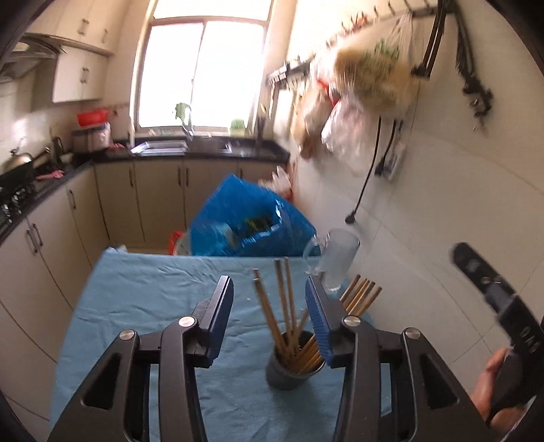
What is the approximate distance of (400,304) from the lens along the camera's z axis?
0.47 meters

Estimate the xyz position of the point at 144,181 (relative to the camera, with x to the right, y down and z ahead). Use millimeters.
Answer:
(-881, -325, 1250)

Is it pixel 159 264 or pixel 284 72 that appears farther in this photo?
pixel 284 72

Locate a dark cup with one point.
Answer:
[288, 369]

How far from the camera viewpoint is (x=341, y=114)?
0.55 meters

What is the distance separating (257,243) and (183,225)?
108.3cm

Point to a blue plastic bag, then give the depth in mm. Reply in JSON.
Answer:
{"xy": [248, 217], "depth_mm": 845}

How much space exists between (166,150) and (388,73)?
139.8cm

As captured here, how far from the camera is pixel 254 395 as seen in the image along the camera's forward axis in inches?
10.58

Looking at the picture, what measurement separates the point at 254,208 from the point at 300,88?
0.92m

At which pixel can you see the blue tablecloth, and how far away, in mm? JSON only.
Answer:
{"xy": [146, 298], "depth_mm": 391}

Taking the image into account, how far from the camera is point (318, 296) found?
102mm

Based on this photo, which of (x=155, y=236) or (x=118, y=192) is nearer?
(x=118, y=192)

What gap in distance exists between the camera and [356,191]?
0.69 meters

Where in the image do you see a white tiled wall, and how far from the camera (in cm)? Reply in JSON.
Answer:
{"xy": [442, 210], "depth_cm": 36.2}

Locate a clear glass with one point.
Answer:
(338, 258)

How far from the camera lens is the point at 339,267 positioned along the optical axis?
0.47m

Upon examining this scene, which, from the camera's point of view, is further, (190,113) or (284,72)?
(190,113)

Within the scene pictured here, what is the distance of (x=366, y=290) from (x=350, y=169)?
46.5cm

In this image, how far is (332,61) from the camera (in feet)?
1.28

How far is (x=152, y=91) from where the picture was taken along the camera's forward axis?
4.647ft

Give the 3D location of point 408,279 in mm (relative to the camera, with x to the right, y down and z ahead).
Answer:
(371, 140, 460)
